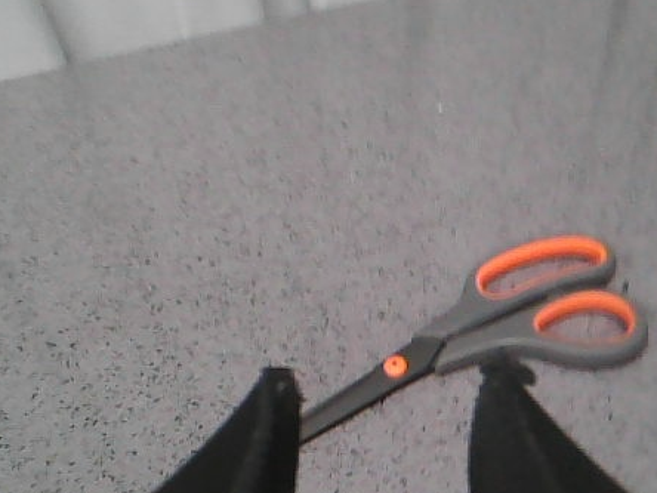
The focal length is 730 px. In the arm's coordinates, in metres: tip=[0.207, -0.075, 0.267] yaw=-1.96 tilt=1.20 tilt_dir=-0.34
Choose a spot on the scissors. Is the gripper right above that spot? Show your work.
Scissors: pixel (506, 326)
Where the gripper would land: below the image
Error right in the image ~ 0.040 m
Error up in the image ~ 0.144 m
Image right, in the arm's axes = (cos(yaw), sin(yaw)) = (cos(-1.96), sin(-1.96)) = (-0.379, -0.925)
Image up, in the arm's axes = (-sin(yaw), cos(yaw)) = (0.925, -0.379)
Move = error right * image right + error up * image up = 0.040 * (-0.379, -0.925) + 0.144 * (0.925, -0.379) = (0.118, -0.092) m
Goal = tip + move = (0.207, -0.075) + (0.118, -0.092) = (0.325, -0.167) m
Distance to move = sqrt(0.118**2 + (-0.092)**2) = 0.150 m
Lined up (within 0.02 m)? 0.150 >= 0.02, so no
